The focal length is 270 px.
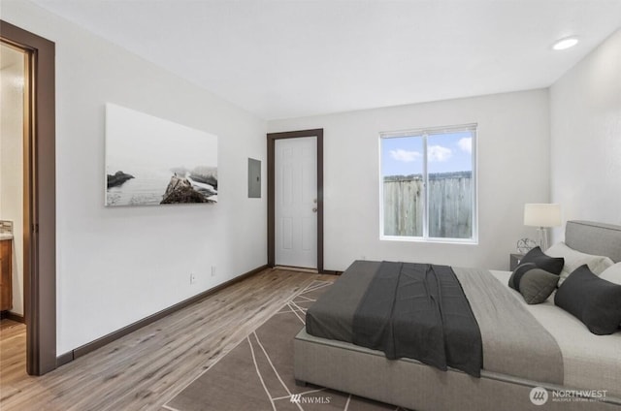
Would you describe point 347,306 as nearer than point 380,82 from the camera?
Yes

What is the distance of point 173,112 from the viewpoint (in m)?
3.00

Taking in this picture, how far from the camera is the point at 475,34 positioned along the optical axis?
2.31m

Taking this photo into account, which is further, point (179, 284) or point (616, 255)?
point (179, 284)

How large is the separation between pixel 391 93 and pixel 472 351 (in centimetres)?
313

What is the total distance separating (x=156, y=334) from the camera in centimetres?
255

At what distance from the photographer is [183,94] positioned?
314cm

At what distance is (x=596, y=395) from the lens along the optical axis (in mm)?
1303

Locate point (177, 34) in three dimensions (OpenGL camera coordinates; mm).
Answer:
(-1118, 1434, -2295)

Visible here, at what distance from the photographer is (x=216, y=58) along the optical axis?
8.82ft

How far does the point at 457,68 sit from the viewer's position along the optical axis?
115 inches

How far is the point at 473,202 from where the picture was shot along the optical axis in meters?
3.91

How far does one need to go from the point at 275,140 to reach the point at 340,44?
2.61 metres

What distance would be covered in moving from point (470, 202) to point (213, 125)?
3717mm

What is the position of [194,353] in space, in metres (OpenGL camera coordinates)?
(-0.95, -1.22, -2.25)

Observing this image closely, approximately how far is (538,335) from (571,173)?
8.14 feet

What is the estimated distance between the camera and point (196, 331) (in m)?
2.60

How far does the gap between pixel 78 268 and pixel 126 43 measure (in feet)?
6.49

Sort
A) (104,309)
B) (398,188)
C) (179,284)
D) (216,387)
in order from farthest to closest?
1. (398,188)
2. (179,284)
3. (104,309)
4. (216,387)

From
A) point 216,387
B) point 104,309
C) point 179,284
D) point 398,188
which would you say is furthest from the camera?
point 398,188

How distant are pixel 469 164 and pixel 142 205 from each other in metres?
4.16

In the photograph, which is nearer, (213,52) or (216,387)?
(216,387)

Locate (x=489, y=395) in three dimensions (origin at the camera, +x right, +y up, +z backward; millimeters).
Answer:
(940, -1001, -1438)
